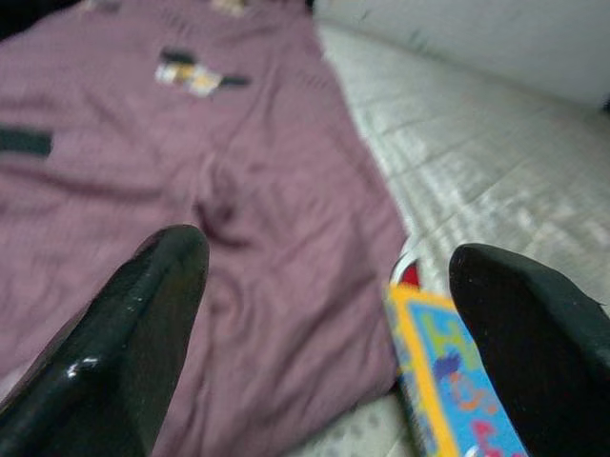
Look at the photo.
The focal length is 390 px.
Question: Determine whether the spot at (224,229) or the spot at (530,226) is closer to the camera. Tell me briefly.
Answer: Going with the spot at (224,229).

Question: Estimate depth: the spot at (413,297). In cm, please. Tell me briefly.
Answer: The camera is 32 cm from the spot at (413,297).

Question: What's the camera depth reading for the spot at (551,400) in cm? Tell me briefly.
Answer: Depth: 6 cm.

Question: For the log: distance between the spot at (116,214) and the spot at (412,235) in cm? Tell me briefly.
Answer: Best guess: 30 cm.

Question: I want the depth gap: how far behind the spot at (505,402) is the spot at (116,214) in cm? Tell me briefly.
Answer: About 21 cm further away.

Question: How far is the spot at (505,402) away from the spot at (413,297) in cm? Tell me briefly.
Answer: About 25 cm.

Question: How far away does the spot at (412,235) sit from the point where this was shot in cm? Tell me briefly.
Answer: Around 44 cm.

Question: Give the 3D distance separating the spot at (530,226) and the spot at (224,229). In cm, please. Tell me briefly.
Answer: Around 48 cm.

